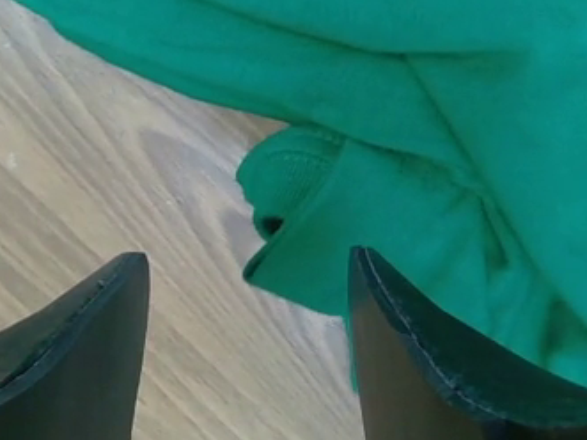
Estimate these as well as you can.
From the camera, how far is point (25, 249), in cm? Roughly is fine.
Looks like 23 centimeters.
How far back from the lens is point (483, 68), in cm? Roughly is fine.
It's roughly 19 centimeters from the lens.
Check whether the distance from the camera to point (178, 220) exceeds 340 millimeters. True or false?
false
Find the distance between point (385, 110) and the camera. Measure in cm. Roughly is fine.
Around 20 centimeters.
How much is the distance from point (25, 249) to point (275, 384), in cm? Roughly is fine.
It comes to 10 centimeters.
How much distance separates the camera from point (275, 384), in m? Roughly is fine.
It's about 0.25 meters away.
